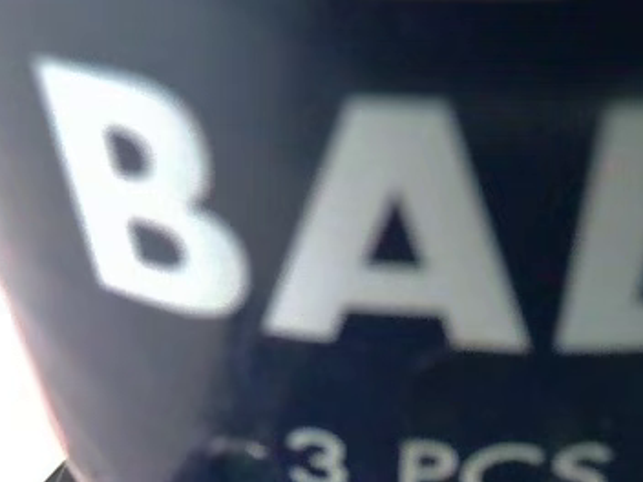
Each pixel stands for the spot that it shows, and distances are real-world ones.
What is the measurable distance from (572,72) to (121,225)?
1.07 inches

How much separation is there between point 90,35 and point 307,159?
1.3 cm

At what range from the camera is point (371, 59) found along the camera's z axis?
3.7cm

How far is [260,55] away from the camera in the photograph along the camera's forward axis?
0.123 ft

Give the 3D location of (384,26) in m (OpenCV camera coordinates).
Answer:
(0.003, -0.010, 0.036)

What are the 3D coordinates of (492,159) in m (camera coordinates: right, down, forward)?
(0.009, -0.004, 0.038)

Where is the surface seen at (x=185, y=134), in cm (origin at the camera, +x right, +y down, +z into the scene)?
(-0.7, -0.6, 4.0)

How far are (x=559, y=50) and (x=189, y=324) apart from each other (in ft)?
0.089

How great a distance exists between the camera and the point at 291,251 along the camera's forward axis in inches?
1.65

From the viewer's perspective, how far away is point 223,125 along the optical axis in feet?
0.130

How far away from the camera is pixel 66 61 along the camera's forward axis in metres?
0.041

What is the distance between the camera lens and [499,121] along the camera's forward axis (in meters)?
0.037

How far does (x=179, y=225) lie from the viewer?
43 mm

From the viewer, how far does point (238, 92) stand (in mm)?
39

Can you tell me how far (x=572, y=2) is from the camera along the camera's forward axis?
3.5 centimetres
